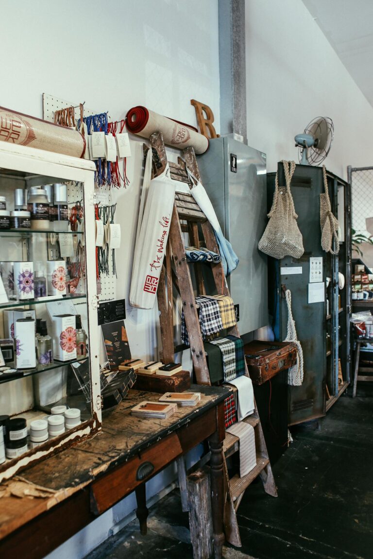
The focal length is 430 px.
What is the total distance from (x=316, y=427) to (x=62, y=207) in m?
3.00

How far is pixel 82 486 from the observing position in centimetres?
122

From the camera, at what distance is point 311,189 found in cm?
344

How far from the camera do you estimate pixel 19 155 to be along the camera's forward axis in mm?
1274

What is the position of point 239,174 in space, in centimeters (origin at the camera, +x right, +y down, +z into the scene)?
(35, -70, 284)

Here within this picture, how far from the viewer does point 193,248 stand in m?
2.49

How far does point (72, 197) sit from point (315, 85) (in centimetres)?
435

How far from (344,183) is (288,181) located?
1.46 meters

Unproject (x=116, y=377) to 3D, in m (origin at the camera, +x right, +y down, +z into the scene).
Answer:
(-0.31, 0.43, 1.88)

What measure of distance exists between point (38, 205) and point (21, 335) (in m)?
0.44

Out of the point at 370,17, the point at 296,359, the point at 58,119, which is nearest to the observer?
the point at 58,119

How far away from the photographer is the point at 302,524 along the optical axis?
2.30m

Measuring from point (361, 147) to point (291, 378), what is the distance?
477 centimetres

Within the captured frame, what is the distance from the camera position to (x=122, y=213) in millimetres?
2236

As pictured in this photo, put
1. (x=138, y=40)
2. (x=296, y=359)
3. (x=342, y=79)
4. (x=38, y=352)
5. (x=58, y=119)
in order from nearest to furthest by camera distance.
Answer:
(x=38, y=352), (x=58, y=119), (x=138, y=40), (x=296, y=359), (x=342, y=79)

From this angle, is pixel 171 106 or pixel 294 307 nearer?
pixel 171 106

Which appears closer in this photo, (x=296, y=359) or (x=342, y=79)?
(x=296, y=359)

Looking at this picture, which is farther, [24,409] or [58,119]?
[58,119]

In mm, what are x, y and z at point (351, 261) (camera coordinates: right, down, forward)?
(1833, -197, 4754)

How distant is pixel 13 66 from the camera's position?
1.67m

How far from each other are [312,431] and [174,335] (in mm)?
1703

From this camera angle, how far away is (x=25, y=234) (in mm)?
1450

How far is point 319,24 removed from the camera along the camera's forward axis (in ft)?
16.1
